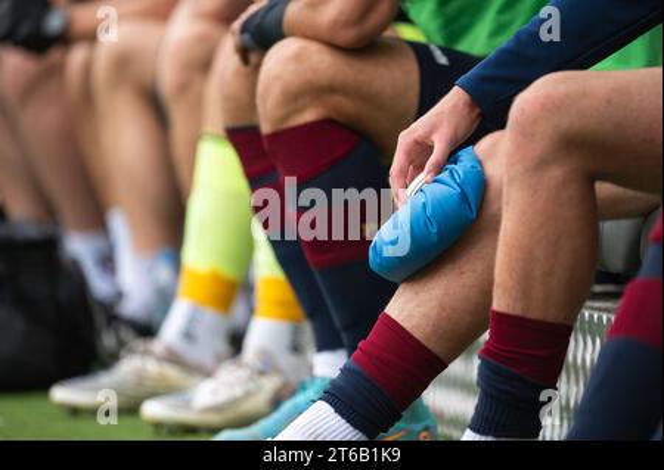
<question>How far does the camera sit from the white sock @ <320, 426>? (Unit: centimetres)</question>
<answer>271.9 centimetres</answer>
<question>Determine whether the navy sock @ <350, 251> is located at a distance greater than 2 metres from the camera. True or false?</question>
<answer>True</answer>
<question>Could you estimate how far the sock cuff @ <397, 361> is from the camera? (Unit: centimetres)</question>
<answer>270.7 centimetres</answer>
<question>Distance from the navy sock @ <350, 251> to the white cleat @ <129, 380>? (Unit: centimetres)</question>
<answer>124.2 centimetres</answer>
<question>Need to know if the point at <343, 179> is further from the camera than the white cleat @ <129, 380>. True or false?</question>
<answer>False</answer>
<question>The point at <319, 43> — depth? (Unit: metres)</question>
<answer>3.151 metres</answer>
